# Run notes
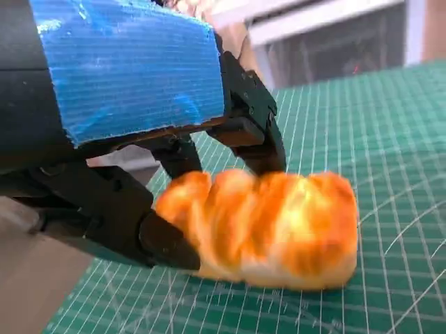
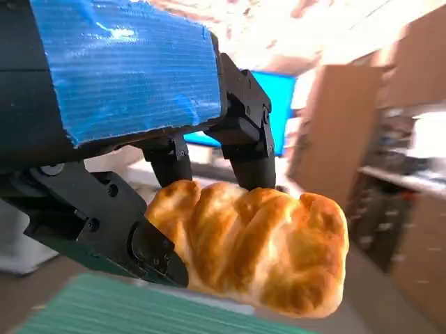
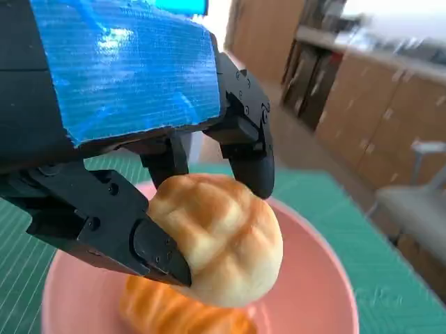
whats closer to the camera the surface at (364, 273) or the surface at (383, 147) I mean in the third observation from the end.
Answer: the surface at (364, 273)
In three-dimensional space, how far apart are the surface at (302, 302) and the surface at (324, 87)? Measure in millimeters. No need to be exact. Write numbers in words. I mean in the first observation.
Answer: two hundred forty-six millimetres
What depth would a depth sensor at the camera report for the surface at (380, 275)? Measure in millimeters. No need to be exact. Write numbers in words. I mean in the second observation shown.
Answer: two thousand seventy-nine millimetres
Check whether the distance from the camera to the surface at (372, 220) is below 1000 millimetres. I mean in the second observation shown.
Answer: no
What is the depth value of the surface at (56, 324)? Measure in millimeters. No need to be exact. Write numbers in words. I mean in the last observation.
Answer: one hundred thirty-six millimetres
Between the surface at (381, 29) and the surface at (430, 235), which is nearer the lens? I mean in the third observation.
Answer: the surface at (430, 235)
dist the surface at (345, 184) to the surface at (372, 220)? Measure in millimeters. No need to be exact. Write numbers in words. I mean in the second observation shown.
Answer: six hundred fifteen millimetres
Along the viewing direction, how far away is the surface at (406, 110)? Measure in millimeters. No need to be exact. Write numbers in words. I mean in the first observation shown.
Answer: two hundred twenty-five millimetres
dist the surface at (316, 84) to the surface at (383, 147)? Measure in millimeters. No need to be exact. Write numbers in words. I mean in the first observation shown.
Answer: one hundred forty-eight millimetres
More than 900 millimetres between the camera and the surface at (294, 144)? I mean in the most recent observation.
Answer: yes
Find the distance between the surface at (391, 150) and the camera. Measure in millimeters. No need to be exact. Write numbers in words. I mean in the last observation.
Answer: one thousand six hundred seventy-one millimetres
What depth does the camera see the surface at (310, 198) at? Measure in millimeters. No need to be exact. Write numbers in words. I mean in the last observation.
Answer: four hundred twenty-five millimetres
